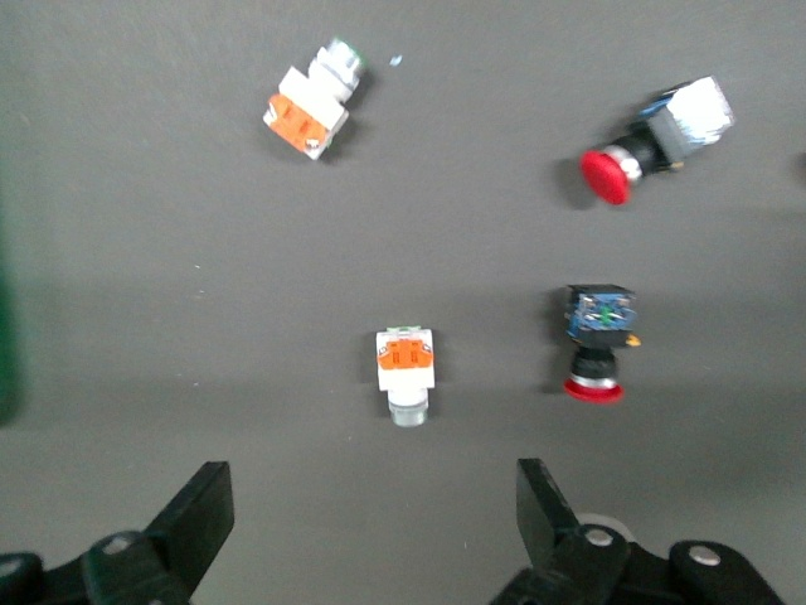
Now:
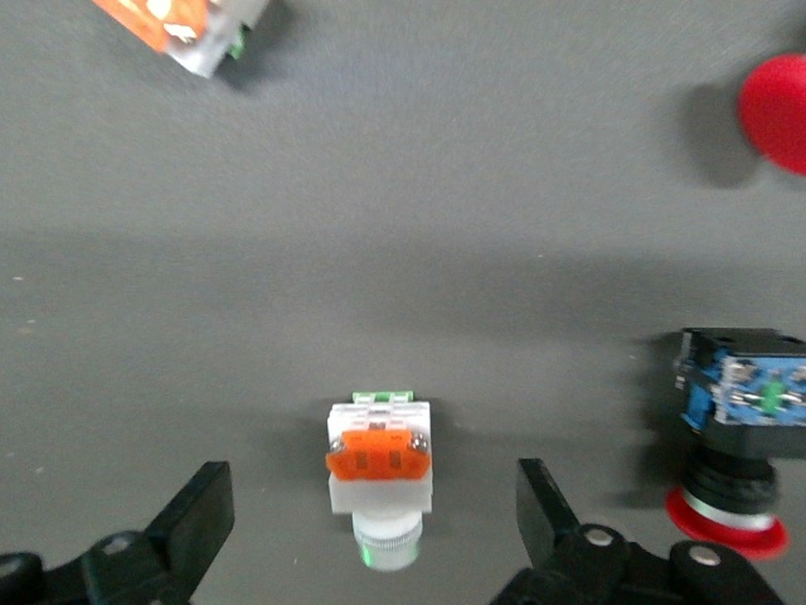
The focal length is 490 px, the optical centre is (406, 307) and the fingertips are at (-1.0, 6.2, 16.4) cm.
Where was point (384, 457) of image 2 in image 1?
[408, 355]
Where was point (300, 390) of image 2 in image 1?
[357, 328]
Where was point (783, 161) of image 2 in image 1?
[607, 199]
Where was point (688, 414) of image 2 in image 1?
[569, 329]
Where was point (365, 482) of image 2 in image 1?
[398, 370]
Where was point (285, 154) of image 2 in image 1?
[351, 196]
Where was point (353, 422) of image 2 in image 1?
[390, 339]
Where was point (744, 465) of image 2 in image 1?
[597, 353]
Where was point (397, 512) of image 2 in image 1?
[415, 389]
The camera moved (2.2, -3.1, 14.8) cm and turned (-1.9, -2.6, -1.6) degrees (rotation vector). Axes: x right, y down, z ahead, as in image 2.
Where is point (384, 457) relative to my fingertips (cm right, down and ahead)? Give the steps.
Same point in image 1: (408, 355)
Lens distortion: small
Corrected for the turn = (408, 355) rotated by (1.9, 2.6, 1.6) degrees = (429, 339)
Parallax in y = 339 - 457 = -118 px
Pixels from centre = 339 - 307 = 32 px
Depth = (focal length * move down - pixels from centre * move ahead) / parallax = (490 * (-3.1) - 32 * 14.8) / (-118) = (-1519 - 473.6) / (-118) = -1992.6 / (-118) = 16.9 cm
Right of the camera = (x - centre x) * depth / focal length = (384 - 406) * 16.9 / 490 = -0.8 cm
Down from the camera = (y - centre y) * depth / focal length = (457 - 307) * 16.9 / 490 = 5.2 cm
From the fingertips = (right, down, depth) - fingertips = (-0.8, 5.2, 16.9) - (-1.0, 6.2, 16.4) = (0.2, -1.0, 0.5) cm
Between the fingers? maybe
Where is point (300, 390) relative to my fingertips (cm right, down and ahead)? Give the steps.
Same point in image 1: (357, 328)
Lens distortion: small
Corrected for the turn = (357, 328) rotated by (1.9, 2.6, 1.6) degrees = (379, 311)
Parallax in x = 379 - 300 = 79 px
Pixels from centre = 379 - 406 = -27 px
Depth = (focal length * move right - pixels from centre * move ahead) / parallax = (490 * 2.2 - (-27) * 14.8) / 79 = (1078 - (-399.6)) / 79 = 1477.6 / 79 = 18.7 cm
Right of the camera = (x - centre x) * depth / focal length = (300 - 406) * 18.7 / 490 = -4.0 cm
Down from the camera = (y - centre y) * depth / focal length = (390 - 307) * 18.7 / 490 = 3.2 cm
From the fingertips = (right, down, depth) - fingertips = (-4.0, 3.2, 18.7) - (-1.0, 6.2, 16.4) = (-3.0, -3.0, 2.3) cm
Between the fingers? no
